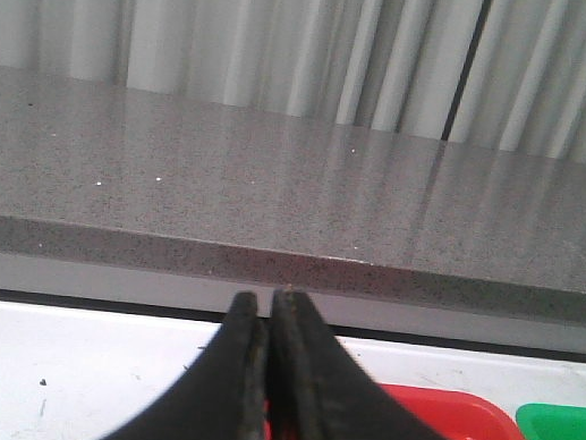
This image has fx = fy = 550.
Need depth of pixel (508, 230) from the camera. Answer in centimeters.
77.4

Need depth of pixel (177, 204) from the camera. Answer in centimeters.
63.5

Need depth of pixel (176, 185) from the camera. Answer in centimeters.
69.0

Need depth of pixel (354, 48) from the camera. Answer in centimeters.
114.8

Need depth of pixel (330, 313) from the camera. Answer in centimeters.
62.1

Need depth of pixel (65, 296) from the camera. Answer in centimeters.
58.5

